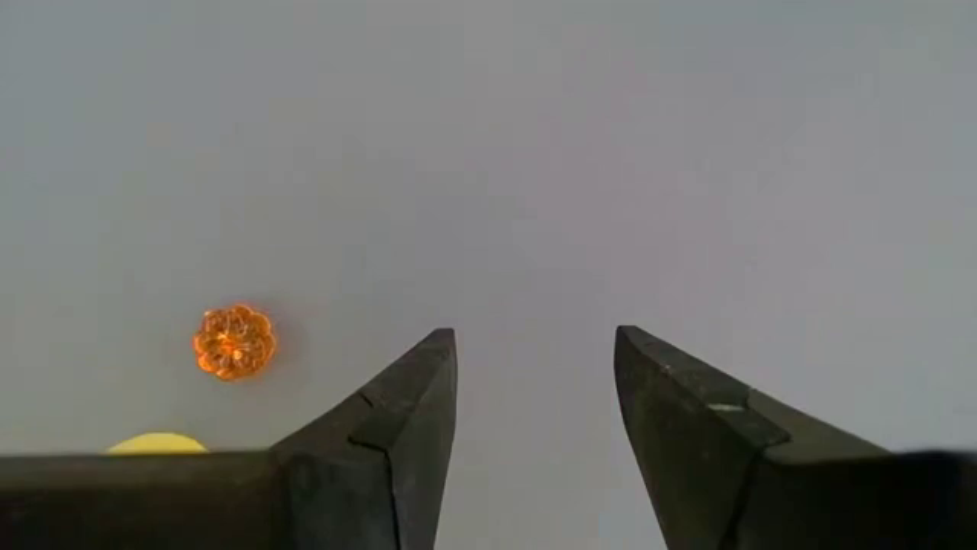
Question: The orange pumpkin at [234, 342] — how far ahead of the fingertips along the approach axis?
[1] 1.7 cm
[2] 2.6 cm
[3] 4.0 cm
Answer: 3

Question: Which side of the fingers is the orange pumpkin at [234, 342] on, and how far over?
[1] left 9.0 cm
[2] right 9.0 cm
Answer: 1

